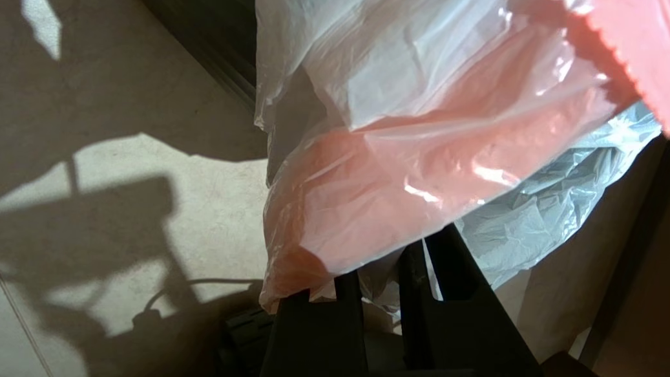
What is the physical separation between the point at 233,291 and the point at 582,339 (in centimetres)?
109.1

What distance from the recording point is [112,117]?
0.342 m

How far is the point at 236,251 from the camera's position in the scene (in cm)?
46.1

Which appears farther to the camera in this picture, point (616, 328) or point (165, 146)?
point (616, 328)

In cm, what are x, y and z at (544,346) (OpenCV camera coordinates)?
(52.1, 39.4, 104.0)

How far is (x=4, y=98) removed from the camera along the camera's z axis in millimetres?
301

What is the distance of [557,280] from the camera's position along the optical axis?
937 millimetres

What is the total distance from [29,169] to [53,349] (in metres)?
0.188

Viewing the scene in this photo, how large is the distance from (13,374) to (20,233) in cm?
15.3

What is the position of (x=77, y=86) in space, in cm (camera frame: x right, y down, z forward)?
(-20.0, -7.9, 32.1)

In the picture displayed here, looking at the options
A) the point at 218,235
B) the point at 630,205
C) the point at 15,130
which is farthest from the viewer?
the point at 630,205

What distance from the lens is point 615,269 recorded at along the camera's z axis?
105.1 centimetres

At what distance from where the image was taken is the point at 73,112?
1.071ft

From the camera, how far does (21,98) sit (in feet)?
1.004

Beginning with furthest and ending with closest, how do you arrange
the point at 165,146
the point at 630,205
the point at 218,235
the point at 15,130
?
1. the point at 630,205
2. the point at 218,235
3. the point at 165,146
4. the point at 15,130

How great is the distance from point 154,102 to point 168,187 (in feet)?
0.267

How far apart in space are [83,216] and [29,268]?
0.064 m

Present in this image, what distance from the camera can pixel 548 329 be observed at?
101.4 centimetres

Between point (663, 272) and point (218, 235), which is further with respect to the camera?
point (663, 272)

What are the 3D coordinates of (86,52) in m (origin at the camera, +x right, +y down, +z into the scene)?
(-0.190, -0.103, 0.315)

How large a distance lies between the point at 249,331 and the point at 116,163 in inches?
8.17

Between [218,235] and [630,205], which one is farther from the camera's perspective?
[630,205]

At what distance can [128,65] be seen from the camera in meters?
0.334
